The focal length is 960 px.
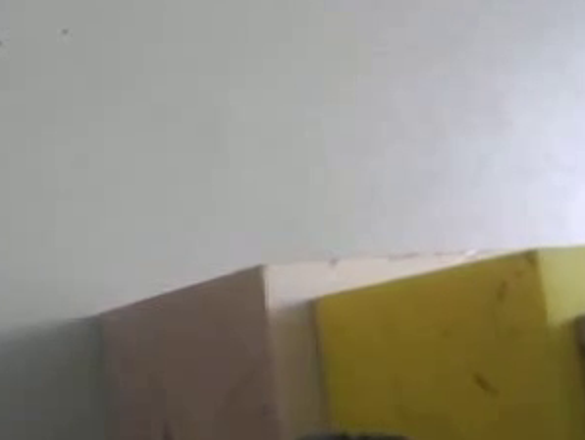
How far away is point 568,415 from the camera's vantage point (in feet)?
0.474

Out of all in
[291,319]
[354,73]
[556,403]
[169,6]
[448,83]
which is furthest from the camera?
[448,83]

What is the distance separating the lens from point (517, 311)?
0.492 feet

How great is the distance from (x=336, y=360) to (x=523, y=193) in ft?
0.620

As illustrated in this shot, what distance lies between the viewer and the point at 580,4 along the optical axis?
1.302ft

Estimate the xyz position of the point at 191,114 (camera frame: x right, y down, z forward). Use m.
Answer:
(-0.029, -0.030, 0.281)

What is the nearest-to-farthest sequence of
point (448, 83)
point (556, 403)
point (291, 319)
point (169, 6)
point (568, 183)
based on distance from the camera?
1. point (556, 403)
2. point (291, 319)
3. point (169, 6)
4. point (448, 83)
5. point (568, 183)

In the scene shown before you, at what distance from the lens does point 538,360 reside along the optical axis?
147 mm

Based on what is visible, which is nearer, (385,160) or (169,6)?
(169,6)

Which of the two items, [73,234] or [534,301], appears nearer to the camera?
[534,301]

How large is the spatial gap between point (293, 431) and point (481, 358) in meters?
0.047

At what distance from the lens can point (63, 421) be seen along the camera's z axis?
0.243 m

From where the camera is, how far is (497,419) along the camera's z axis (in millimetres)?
154

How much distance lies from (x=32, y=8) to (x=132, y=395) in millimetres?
104

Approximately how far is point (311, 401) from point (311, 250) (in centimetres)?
11.0

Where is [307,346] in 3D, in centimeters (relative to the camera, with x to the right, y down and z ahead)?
(0.3, 2.5, 19.1)

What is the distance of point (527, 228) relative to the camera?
353 mm

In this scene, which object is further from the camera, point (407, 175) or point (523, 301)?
point (407, 175)

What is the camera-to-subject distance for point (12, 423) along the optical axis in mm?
236

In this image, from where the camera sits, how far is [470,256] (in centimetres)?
22.3

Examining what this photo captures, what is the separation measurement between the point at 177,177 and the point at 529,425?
150mm

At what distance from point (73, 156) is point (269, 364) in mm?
99

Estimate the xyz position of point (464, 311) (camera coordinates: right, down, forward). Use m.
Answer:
(0.029, 0.015, 0.159)
